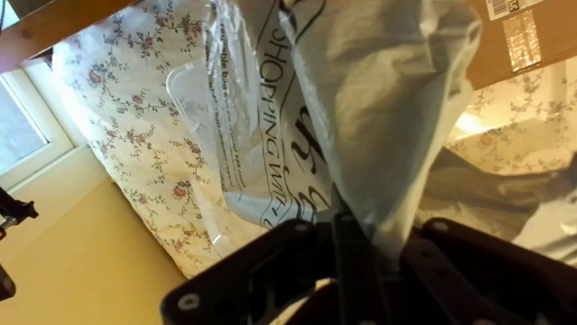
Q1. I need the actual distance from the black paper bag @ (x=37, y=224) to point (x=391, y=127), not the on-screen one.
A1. Not in the image.

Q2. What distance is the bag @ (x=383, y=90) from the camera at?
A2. 4.8 inches.

